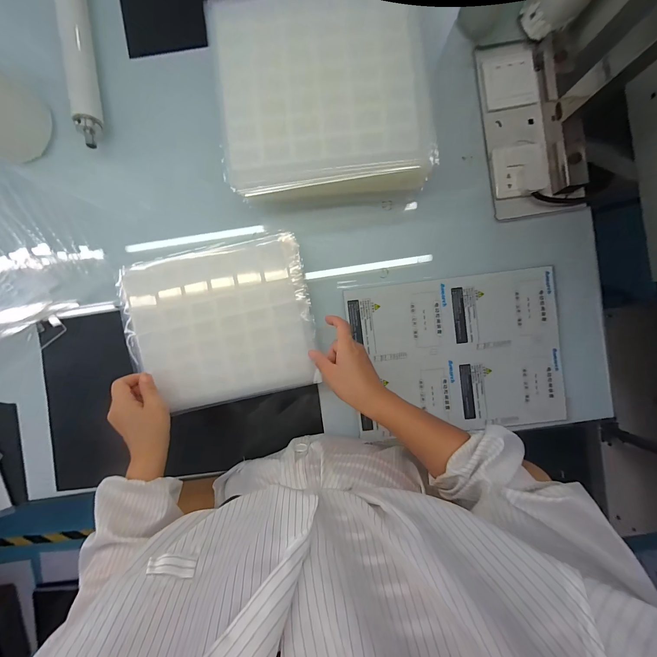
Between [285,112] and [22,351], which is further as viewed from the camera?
[22,351]

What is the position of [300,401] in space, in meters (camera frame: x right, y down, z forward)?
(-0.062, 0.162, 0.649)

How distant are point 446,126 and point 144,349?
0.634 m

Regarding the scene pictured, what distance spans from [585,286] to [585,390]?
180mm

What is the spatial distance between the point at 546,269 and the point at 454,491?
0.415 meters

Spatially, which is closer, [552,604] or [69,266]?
[552,604]

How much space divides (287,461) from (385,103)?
0.497 meters

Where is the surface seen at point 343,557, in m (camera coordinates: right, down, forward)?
(0.011, 0.161, 0.206)

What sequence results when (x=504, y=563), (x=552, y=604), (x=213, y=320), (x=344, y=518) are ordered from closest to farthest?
1. (x=552, y=604)
2. (x=504, y=563)
3. (x=344, y=518)
4. (x=213, y=320)

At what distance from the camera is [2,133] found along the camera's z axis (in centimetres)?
57.4

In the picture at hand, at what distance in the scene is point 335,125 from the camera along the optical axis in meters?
0.402

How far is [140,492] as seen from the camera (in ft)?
1.178

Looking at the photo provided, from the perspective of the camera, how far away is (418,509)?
238mm

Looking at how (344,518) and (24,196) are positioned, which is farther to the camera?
(24,196)

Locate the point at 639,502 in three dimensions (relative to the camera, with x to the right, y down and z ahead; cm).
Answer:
(83.1, 46.5, 78.3)

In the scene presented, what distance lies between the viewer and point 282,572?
0.550ft

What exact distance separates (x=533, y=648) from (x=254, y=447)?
53.7 cm

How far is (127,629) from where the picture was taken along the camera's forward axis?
16.9cm

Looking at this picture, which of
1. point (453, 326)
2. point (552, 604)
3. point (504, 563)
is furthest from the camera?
point (453, 326)

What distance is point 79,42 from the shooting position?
1.596ft

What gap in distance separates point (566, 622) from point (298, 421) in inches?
20.83

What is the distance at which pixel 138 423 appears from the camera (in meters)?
0.402

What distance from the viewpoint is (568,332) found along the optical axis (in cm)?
51.1
